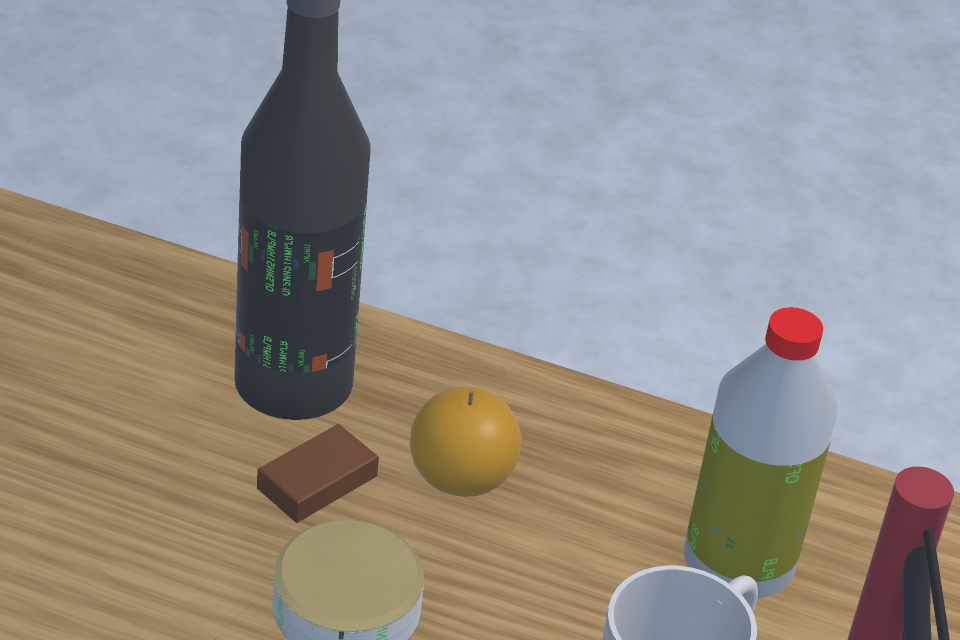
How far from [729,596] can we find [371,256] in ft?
4.503

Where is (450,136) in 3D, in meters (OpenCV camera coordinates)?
(-0.036, -0.224, 2.723)

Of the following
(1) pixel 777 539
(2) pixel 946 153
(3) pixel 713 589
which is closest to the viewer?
(3) pixel 713 589

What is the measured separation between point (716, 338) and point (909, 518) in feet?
5.018

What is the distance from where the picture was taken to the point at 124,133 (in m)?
2.666

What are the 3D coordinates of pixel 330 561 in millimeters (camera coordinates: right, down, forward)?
(-85, 137, 1263)

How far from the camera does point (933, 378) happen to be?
8.074 ft

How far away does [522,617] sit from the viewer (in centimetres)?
129.1

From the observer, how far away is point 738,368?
1.256m

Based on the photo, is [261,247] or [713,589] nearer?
[713,589]

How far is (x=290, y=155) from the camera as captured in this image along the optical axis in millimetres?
1275

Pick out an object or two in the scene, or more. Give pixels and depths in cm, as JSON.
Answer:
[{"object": "block", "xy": [317, 473], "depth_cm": 133.9}, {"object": "bottle", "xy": [764, 458], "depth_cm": 124.5}]

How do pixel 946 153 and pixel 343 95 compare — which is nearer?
pixel 343 95

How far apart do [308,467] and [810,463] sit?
302 mm

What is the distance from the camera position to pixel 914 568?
965mm

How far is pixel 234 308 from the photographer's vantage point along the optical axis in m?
1.475

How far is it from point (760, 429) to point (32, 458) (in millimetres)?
443

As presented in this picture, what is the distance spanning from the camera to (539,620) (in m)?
1.291
